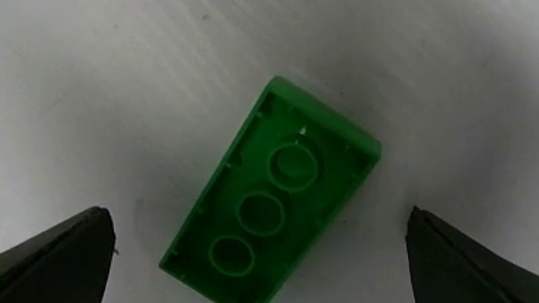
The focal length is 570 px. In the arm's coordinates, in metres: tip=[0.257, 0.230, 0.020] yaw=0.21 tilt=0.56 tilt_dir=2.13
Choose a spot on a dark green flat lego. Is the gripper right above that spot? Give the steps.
Dark green flat lego: pixel (271, 199)
Where the gripper would land: (259, 222)
Offset right in the image ~ 0.004 m
Offset up in the image ~ 0.008 m
Image right, in the arm's axes = (cos(yaw), sin(yaw)) = (cos(0.21), sin(0.21)) = (0.978, 0.208)
Image up, in the arm's axes = (-sin(yaw), cos(yaw)) = (-0.208, 0.978)
Move = offset right * image right + offset up * image up = 0.004 * (0.978, 0.208) + 0.008 * (-0.208, 0.978) = (0.002, 0.009) m
New position = tip + move = (0.257, 0.230) + (0.002, 0.009) = (0.259, 0.239) m
Distance to move = sqrt(0.002**2 + 0.009**2) = 0.009 m
Lined up (within 0.02 m)? 0.009 < 0.02, so yes
